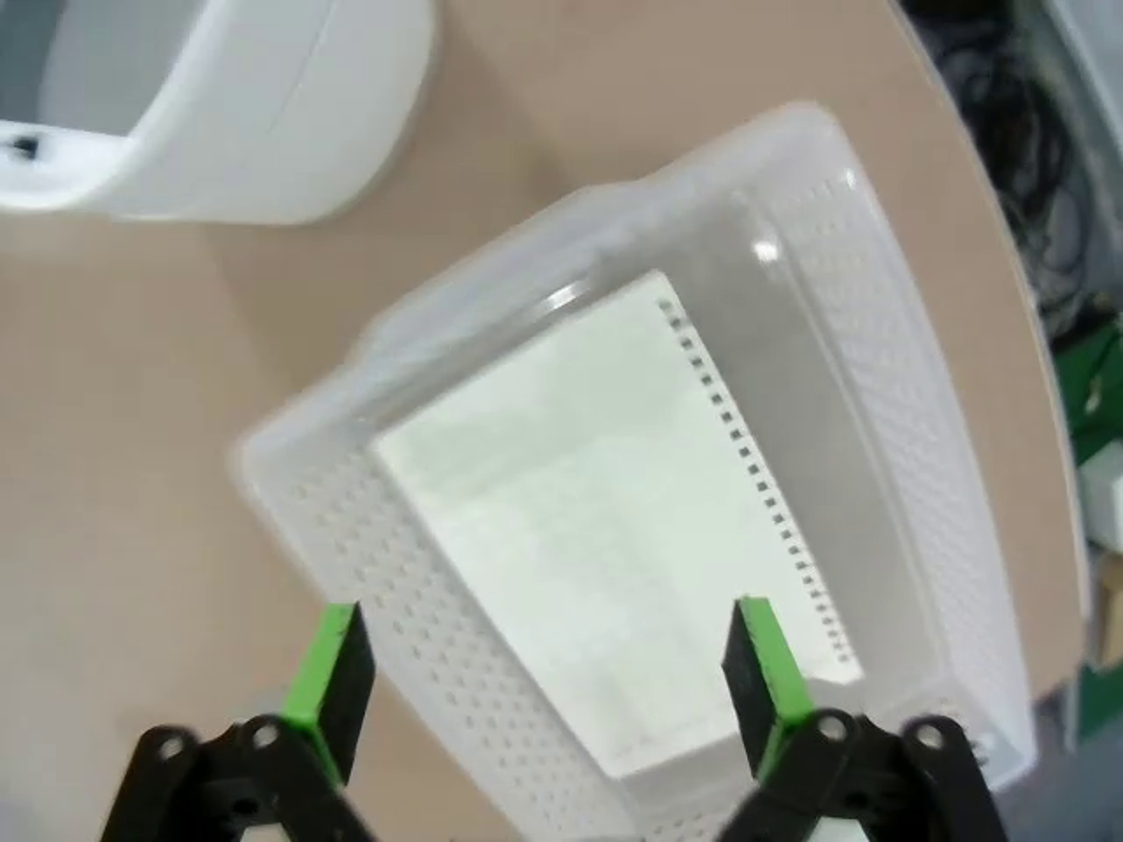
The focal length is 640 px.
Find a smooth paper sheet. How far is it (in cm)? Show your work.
Location: (615, 509)
Endpoints: (488, 619), (767, 467)
Size in the image = sqrt((767 - 488)^2 + (619 - 467)^2) = 318 px
Real size: about 13.8 cm
Distance = focal length * real size / size in the image = 640 * 13.8 / 318 = 27.8 cm
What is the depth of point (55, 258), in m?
0.248
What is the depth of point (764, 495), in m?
0.257
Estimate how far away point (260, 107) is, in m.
0.129
